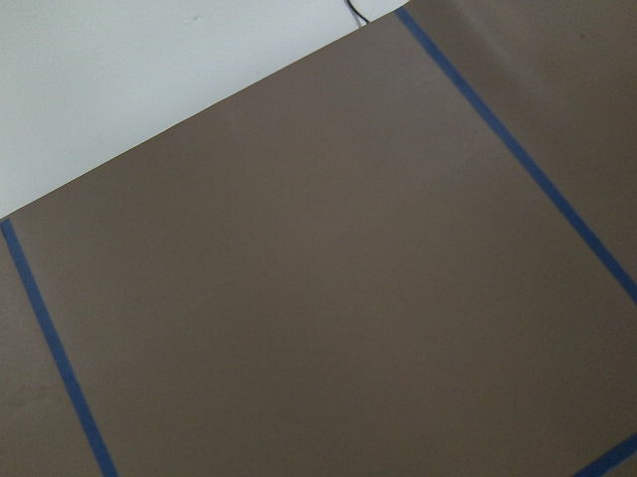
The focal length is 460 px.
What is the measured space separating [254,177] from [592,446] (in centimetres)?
30.7

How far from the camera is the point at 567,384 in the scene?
12.46 inches

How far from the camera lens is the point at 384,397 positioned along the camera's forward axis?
0.324 metres

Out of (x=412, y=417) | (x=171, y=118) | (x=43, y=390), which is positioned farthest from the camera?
(x=171, y=118)

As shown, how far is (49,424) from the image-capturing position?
13.25 inches

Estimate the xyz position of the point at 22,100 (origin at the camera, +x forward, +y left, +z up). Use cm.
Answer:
(41.1, 26.4, 12.5)

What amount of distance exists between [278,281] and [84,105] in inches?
9.32

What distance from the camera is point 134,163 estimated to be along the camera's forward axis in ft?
1.261

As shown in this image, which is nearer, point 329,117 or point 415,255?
point 415,255

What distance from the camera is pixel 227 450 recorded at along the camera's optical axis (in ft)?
1.060

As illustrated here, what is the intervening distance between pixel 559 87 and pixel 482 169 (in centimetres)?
9.7

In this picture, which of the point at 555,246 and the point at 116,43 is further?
the point at 116,43

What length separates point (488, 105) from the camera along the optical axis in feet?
1.223

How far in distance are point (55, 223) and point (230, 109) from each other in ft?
0.559

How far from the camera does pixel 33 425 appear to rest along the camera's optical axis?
13.28 inches

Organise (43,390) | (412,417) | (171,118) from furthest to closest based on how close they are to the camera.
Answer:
(171,118) > (43,390) > (412,417)

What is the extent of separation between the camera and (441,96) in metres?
0.378

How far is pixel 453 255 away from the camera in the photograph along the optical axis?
34.4 cm

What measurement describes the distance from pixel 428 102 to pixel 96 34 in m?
0.308

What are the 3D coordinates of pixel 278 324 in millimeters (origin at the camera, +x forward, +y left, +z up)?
(341, 30, -62)

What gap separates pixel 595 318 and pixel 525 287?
5.1 centimetres

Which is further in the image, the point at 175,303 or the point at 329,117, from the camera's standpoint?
the point at 329,117

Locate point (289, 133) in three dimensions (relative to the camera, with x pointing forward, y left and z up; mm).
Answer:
(380, 24, 88)
